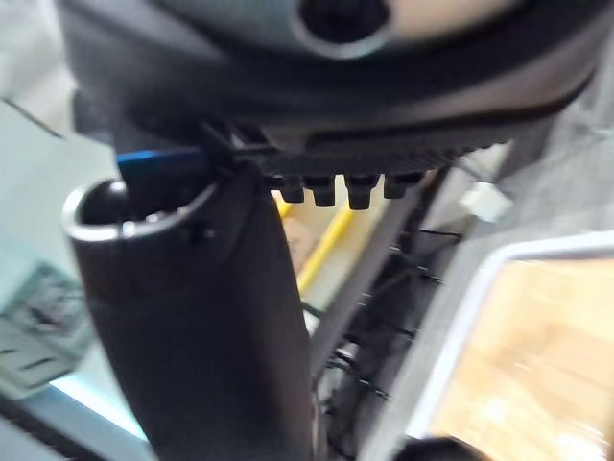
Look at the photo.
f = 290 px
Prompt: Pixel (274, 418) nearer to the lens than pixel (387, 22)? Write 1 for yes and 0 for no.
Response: 0

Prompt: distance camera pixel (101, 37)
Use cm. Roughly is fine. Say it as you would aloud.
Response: four centimetres

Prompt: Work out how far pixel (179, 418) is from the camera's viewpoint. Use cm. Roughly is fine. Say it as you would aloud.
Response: six centimetres

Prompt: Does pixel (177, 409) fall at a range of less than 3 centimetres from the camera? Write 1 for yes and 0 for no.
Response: 0

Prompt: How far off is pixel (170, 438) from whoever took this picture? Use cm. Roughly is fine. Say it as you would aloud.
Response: six centimetres

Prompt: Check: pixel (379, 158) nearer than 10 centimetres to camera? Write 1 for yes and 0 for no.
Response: 1

